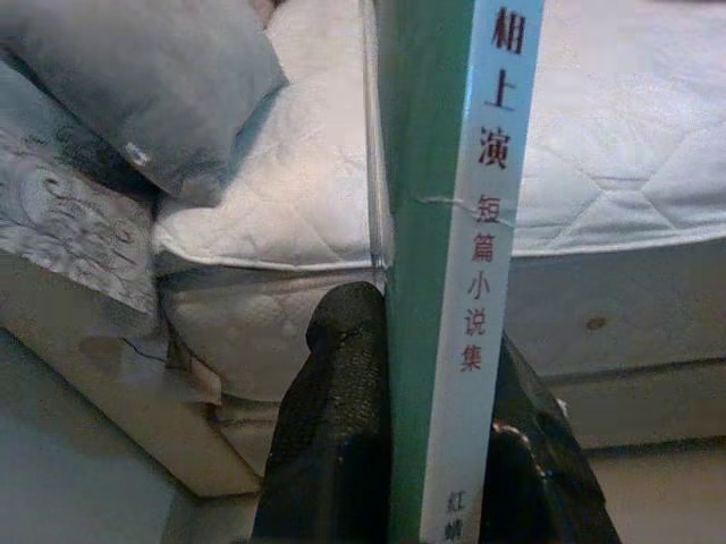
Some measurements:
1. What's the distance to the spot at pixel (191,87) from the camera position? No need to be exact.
Around 51 centimeters.
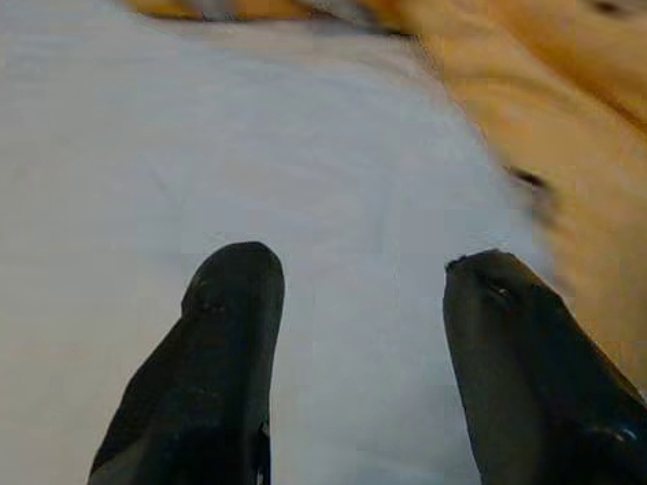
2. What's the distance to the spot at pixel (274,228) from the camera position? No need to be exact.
Around 32 centimeters.
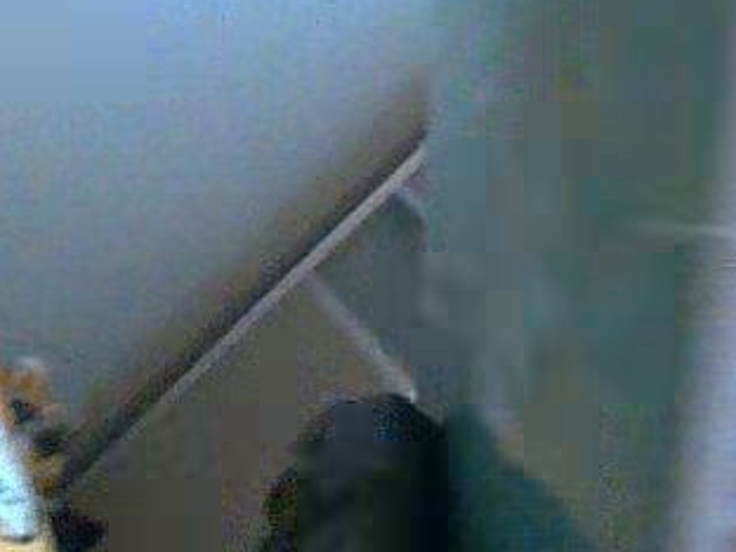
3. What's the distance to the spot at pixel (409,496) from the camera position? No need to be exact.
Around 8 centimeters.
